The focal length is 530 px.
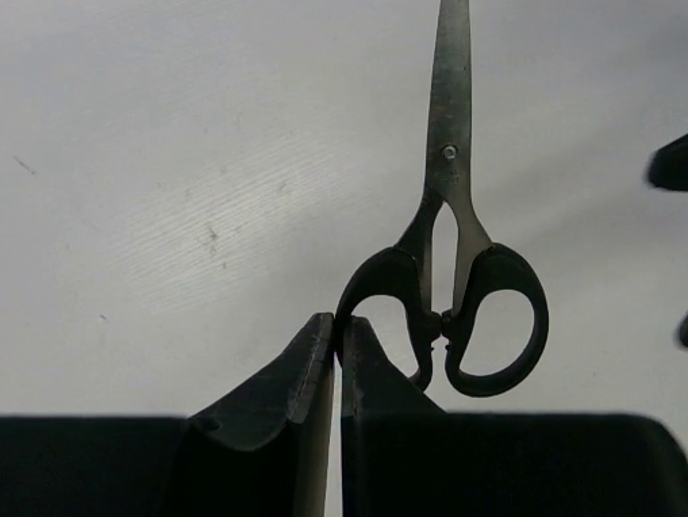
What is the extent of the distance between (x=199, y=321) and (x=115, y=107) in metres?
0.16

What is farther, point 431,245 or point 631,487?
point 431,245

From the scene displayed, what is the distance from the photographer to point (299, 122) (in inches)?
14.98

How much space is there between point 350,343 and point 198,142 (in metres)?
0.29

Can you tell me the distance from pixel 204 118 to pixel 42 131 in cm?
10.9

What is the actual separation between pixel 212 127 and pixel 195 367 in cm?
17.1

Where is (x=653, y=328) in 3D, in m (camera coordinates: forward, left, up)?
(0.417, -0.252, -0.057)

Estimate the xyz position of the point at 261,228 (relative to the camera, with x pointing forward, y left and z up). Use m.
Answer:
(0.382, 0.059, 0.022)

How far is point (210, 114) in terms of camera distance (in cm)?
37.4

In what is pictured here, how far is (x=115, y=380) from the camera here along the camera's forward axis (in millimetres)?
378

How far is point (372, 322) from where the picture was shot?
39.4 centimetres

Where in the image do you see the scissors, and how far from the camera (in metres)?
(449, 150), 0.118 metres

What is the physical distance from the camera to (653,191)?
411 millimetres

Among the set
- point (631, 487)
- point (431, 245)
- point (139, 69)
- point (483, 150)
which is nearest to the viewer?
point (631, 487)

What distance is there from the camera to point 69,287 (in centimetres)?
37.1

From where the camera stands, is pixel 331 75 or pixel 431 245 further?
pixel 331 75

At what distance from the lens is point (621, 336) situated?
415mm

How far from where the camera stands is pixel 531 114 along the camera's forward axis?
0.40m
